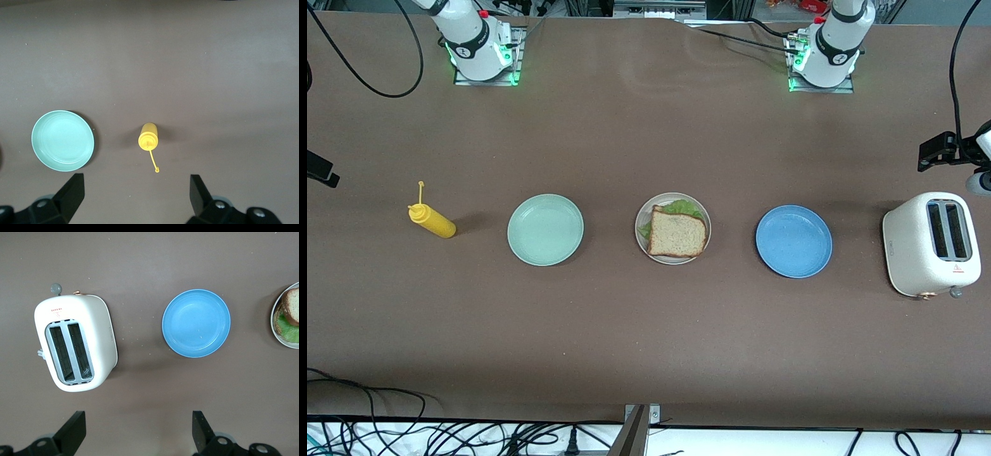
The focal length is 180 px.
Am I, at my fingertips, closer than 100 millimetres to the yellow squeeze bottle at (149, 136)? True or false? -> False
